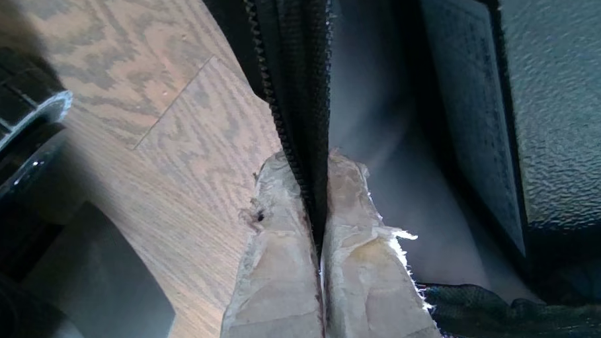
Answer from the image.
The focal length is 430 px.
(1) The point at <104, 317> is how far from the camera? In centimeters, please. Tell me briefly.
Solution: The point at <104, 317> sits 33.1 cm from the camera.
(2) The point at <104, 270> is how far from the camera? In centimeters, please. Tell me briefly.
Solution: The point at <104, 270> sits 35.2 cm from the camera.
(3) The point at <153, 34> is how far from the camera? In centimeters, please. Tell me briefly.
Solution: The point at <153, 34> sits 30.8 cm from the camera.
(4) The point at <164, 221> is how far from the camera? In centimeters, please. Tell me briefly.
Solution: The point at <164, 221> sits 42.7 cm from the camera.
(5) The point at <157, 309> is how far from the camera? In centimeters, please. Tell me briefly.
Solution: The point at <157, 309> sits 41.7 cm from the camera.
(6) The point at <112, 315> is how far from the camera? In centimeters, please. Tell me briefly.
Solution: The point at <112, 315> sits 34.4 cm from the camera.
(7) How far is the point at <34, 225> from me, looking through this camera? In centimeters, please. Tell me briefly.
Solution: Relative to the camera, the point at <34, 225> sits at a depth of 33.2 cm.
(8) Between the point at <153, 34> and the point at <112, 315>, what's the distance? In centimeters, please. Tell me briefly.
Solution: Measured point to point, the point at <153, 34> and the point at <112, 315> are 23.0 cm apart.
